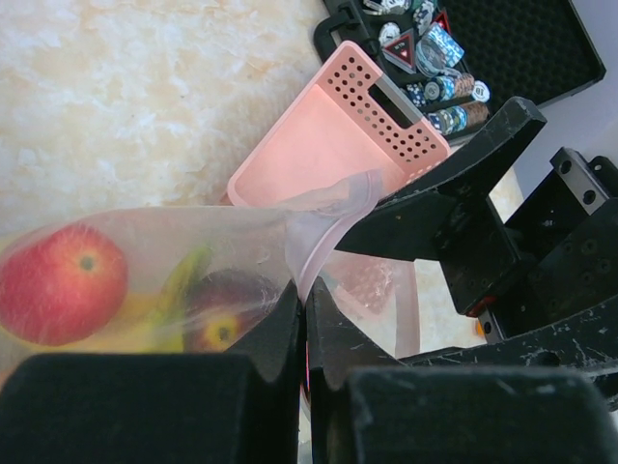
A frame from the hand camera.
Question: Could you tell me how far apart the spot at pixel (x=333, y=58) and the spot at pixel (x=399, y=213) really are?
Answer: Estimated: 36.0 cm.

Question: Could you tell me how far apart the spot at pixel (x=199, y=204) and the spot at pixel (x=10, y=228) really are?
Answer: Estimated: 16.9 cm.

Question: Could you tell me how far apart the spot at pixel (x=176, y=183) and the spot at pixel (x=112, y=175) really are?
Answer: Estimated: 6.2 cm.

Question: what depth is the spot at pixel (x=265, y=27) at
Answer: I'd say 56.7 cm.

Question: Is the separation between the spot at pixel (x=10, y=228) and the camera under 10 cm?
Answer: no

